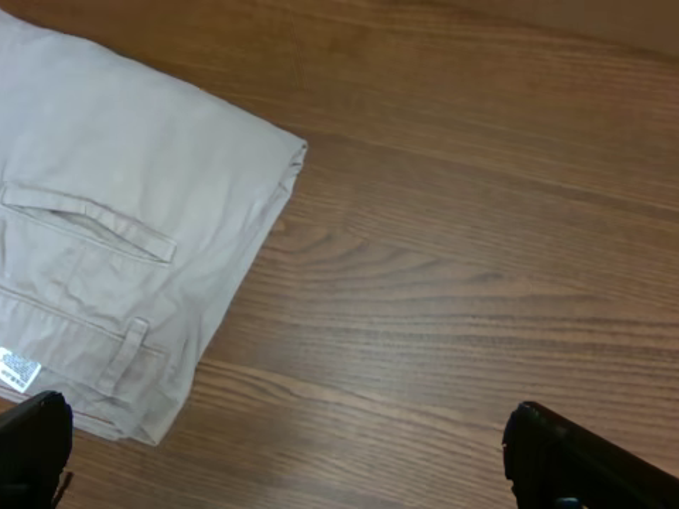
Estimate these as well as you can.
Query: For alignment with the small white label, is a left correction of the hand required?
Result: yes
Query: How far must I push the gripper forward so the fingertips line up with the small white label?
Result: 18cm
